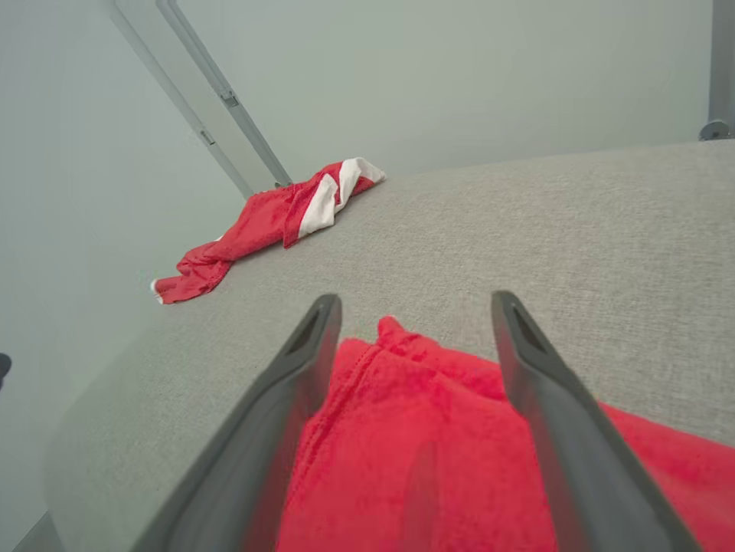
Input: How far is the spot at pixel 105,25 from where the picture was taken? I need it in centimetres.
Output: 79.8
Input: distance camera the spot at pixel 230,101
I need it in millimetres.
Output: 983
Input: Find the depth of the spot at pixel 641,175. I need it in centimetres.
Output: 26.5
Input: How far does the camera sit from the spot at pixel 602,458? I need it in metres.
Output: 0.058
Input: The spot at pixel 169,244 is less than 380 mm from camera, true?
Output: no
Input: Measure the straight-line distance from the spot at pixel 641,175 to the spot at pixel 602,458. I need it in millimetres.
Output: 288
